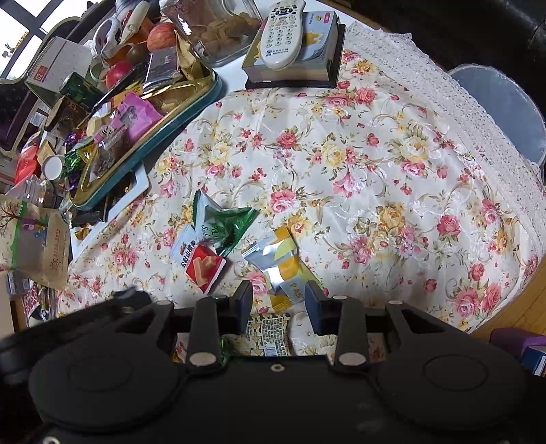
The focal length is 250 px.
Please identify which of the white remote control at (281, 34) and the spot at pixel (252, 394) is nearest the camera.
the spot at pixel (252, 394)
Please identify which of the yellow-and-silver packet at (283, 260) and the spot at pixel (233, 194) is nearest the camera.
the yellow-and-silver packet at (283, 260)
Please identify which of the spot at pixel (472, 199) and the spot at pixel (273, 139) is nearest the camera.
the spot at pixel (472, 199)
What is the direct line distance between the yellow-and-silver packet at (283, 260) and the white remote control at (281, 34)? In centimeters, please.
approximately 26.3 centimeters
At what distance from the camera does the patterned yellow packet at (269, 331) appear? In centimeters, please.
approximately 22.3 centimeters
